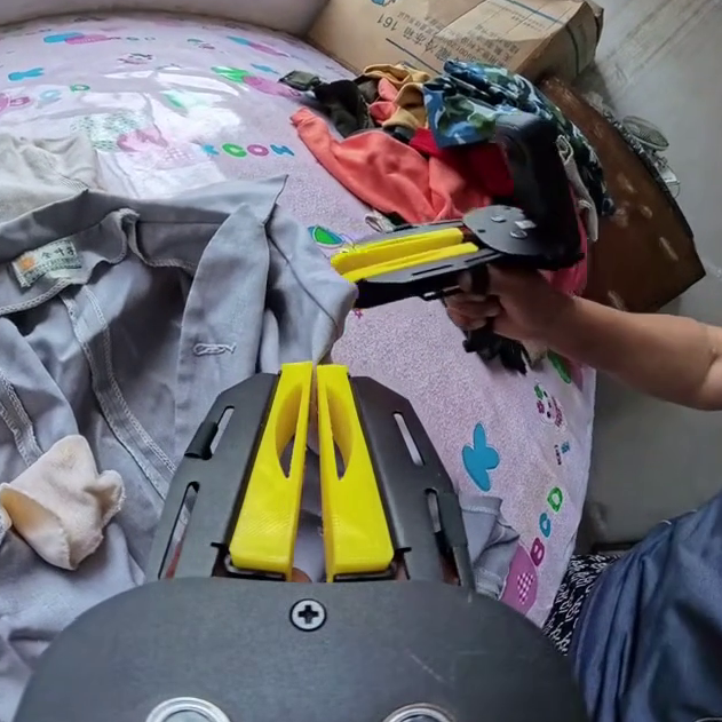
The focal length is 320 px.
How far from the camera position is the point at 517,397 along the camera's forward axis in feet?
1.933

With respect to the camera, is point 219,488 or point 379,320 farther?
point 379,320

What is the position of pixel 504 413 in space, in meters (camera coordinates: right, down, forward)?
(0.252, 0.088, 0.536)

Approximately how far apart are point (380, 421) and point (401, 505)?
0.029 meters

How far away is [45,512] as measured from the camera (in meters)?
0.115

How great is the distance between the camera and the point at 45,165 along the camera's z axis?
20.2 cm

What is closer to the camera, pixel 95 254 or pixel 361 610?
pixel 361 610

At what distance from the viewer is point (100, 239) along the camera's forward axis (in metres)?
0.209

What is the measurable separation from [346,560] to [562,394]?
860 mm

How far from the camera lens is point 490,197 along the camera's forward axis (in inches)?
24.22

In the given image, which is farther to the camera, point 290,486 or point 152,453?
point 152,453

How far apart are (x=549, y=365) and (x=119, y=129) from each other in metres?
1.034

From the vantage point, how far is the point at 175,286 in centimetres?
25.7

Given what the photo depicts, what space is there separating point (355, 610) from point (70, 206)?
326 mm

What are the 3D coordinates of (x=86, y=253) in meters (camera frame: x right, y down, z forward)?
(-0.232, -0.098, 0.202)

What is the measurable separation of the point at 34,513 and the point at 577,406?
1.040 m

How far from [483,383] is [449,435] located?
0.151m

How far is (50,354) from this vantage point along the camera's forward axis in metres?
0.161

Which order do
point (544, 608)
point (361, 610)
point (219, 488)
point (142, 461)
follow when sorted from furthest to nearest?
point (544, 608) > point (142, 461) > point (219, 488) > point (361, 610)

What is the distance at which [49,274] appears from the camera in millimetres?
165

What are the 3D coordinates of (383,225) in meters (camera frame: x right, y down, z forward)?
(0.047, -0.245, 0.563)

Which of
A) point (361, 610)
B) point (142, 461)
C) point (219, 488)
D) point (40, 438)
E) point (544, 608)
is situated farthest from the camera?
point (544, 608)

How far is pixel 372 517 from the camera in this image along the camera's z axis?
0.233 ft
